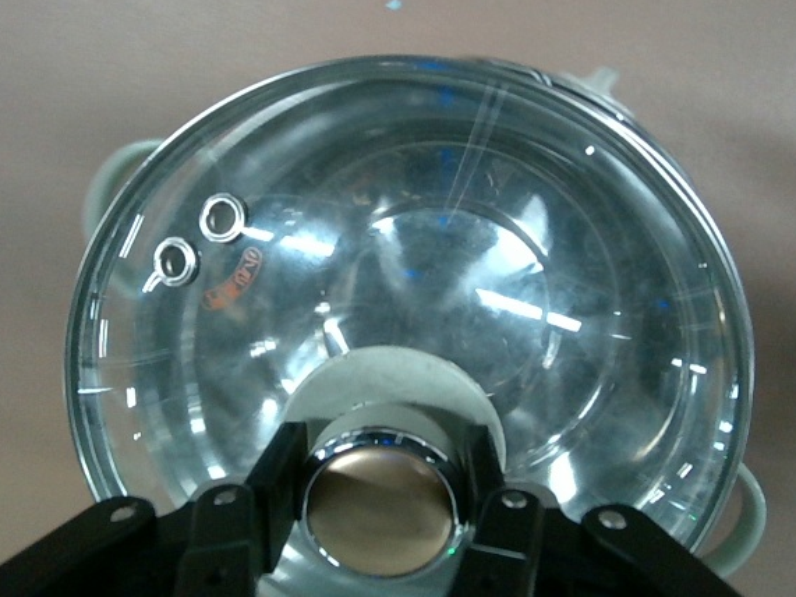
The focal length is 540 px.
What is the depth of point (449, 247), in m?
0.20
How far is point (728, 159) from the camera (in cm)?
30.7
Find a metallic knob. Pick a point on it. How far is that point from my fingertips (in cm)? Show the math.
Where the fingertips would meet: at (384, 472), depth ≈ 16.4 cm
Metallic knob: at (382, 514), depth ≈ 13.4 cm
Forward = object depth − fingertip depth = 13.4 − 16.4 = -3.0 cm
Right of the fingertips ≈ 0.1 cm
Down from the fingertips ≈ -0.1 cm
Distance = √(forward² + right² + down²) = √((-3.0)² + 0.1² + (-0.1)²) = 3.0 cm
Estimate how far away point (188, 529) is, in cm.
11.1
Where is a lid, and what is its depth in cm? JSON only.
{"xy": [416, 275], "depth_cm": 20.5}
